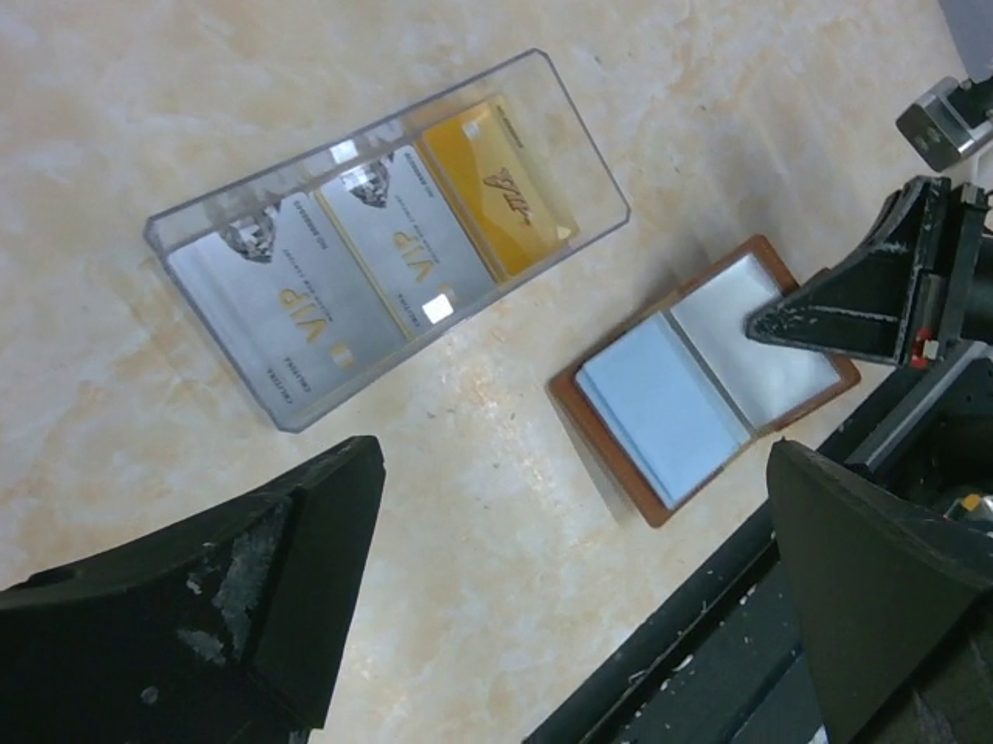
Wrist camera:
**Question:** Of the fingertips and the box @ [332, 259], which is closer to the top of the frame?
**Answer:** the box @ [332, 259]

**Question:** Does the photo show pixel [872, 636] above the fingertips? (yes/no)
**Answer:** no

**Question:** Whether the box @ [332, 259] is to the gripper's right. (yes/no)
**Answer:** no

